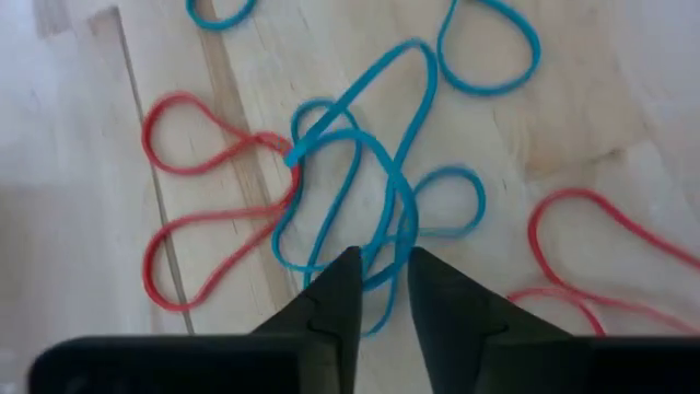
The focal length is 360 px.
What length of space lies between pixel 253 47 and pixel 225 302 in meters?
0.103

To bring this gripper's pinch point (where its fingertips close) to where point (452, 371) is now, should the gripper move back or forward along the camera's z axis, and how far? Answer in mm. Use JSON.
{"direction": "back", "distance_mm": 41}

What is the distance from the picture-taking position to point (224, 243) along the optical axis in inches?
5.33

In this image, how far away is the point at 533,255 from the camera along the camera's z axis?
4.59 inches

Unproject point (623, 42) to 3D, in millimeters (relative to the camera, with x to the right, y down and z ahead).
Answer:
(94, -55, 122)

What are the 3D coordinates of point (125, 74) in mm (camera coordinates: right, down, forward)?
(-101, -55, 155)

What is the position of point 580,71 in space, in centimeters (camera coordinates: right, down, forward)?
(8.0, -4.5, 12.3)

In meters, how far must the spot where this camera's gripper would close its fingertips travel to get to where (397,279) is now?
0.016

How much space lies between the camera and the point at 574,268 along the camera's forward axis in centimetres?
11.4

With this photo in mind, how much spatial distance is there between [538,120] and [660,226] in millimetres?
50

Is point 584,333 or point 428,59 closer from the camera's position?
point 584,333

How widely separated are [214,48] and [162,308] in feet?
0.354

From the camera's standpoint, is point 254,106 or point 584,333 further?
point 254,106

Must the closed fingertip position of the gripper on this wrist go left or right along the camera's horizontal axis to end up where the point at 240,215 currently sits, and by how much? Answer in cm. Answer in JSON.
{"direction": "left", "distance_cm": 5.3}

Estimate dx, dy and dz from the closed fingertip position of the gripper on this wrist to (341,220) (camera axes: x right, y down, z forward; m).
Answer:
(-0.014, -0.012, 0.020)

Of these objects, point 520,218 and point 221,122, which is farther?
point 221,122

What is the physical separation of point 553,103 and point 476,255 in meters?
0.060

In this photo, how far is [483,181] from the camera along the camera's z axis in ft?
0.403

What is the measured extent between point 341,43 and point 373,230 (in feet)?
0.246

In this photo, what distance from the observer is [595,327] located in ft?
0.361

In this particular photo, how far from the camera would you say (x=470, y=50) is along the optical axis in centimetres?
13.1

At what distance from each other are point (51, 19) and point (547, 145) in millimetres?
225

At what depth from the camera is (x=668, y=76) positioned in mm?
118

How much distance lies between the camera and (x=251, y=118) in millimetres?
142

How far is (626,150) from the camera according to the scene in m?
0.117
